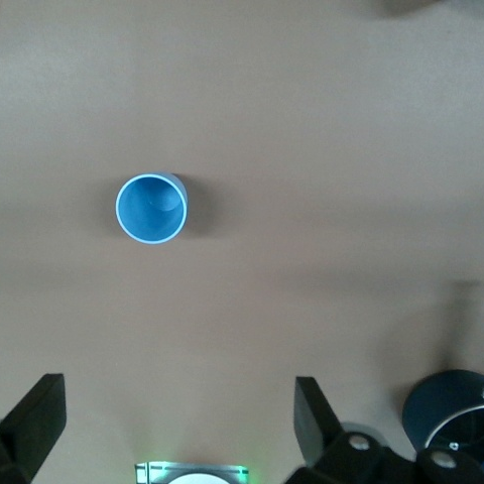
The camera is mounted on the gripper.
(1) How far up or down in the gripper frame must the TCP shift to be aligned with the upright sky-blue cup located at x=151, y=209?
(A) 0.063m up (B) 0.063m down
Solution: A
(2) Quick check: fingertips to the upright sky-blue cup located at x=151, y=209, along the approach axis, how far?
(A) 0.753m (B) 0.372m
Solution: B
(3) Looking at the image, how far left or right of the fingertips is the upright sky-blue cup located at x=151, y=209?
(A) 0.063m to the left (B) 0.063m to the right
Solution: A
